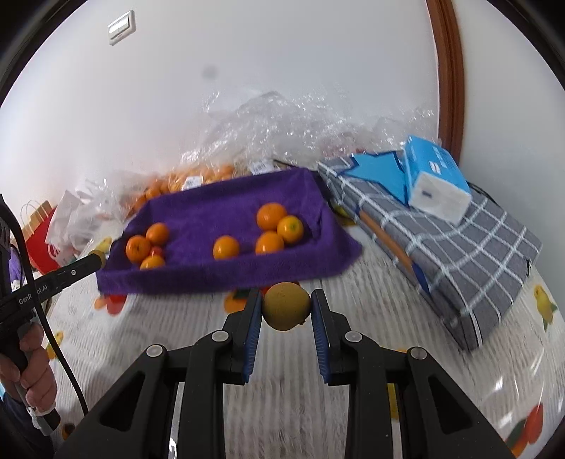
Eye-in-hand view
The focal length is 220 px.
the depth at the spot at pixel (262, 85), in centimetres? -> 39.5cm.
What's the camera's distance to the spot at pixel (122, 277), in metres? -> 0.227m.
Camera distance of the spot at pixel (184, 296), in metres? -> 0.235m.
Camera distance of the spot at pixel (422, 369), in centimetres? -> 5.7cm.
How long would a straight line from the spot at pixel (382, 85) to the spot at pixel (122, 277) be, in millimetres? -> 630mm.
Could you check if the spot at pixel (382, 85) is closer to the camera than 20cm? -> No.
